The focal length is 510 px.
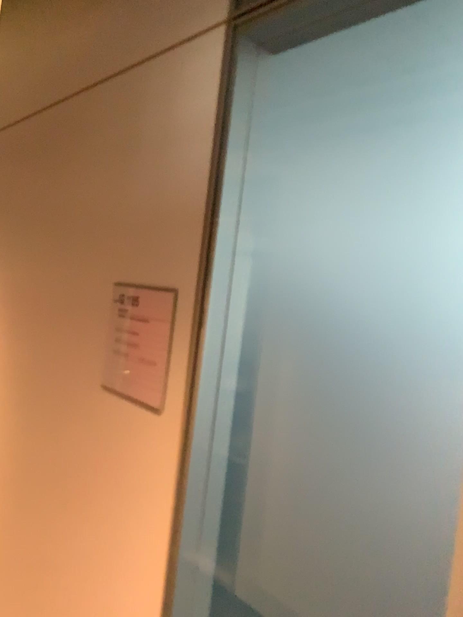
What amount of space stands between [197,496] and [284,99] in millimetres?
677

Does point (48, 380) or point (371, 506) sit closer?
point (371, 506)

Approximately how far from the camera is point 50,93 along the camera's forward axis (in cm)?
136

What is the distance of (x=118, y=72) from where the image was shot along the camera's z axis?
109 centimetres

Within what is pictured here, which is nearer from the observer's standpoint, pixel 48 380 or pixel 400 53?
pixel 400 53

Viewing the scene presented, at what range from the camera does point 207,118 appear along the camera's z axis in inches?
33.0

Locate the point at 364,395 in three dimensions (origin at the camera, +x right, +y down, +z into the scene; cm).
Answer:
(18, 13, 70)

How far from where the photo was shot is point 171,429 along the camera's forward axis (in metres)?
0.85

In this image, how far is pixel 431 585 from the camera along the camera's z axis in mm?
611

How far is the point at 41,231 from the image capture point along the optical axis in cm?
135

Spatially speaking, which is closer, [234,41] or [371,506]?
[371,506]

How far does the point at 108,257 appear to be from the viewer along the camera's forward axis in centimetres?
106

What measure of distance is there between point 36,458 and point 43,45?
111 cm

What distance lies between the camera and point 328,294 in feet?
2.49

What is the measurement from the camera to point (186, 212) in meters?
0.86

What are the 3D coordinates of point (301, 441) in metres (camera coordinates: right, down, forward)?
(0.11, 0.21, 0.78)

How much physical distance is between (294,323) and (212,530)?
383 mm

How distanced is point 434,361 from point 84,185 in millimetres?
864

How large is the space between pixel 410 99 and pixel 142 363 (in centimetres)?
61

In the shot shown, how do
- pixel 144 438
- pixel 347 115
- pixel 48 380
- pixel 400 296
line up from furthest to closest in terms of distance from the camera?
1. pixel 48 380
2. pixel 144 438
3. pixel 347 115
4. pixel 400 296

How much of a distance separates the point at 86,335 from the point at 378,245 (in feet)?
2.19

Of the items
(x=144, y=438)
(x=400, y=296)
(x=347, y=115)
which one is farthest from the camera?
(x=144, y=438)

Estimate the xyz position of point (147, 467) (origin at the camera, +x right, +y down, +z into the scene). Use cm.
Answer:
(-15, 29, 89)
